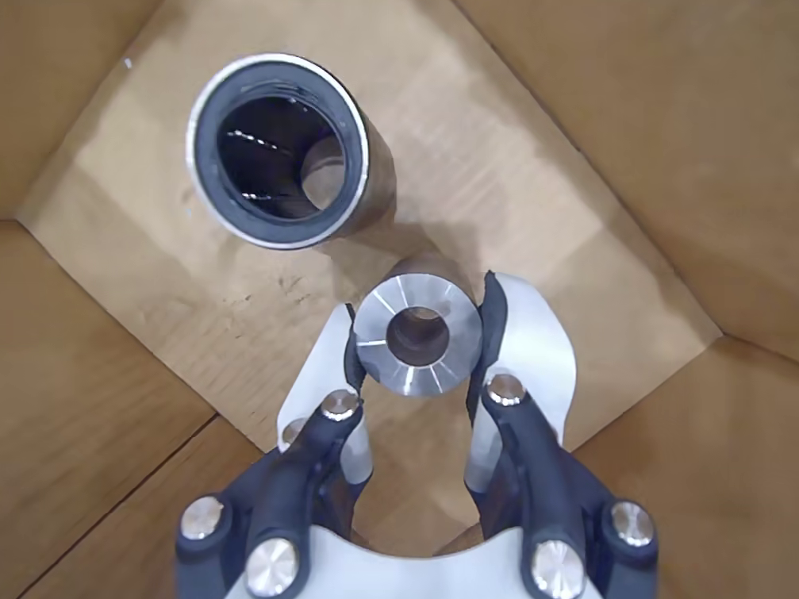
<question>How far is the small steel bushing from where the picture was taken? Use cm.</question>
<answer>approximately 10.5 centimeters</answer>
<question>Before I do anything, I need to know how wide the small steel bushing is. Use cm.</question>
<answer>approximately 3.6 centimeters</answer>
